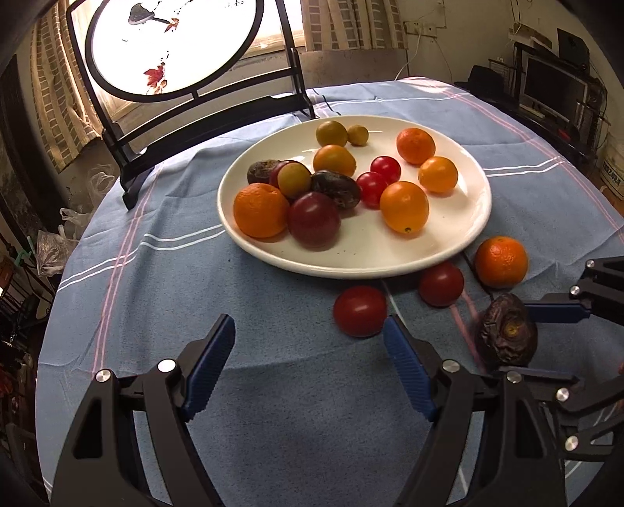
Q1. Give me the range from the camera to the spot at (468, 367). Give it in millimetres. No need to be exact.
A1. 110 mm

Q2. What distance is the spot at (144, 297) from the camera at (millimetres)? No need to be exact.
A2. 179 mm

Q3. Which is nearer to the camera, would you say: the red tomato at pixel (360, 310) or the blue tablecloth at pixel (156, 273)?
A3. The red tomato

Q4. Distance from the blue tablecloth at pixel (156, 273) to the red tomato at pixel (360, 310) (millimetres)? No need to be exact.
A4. 191 mm

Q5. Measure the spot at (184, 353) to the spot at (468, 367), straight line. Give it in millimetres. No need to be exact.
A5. 153 mm

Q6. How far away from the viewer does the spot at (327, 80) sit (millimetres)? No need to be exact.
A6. 873 mm

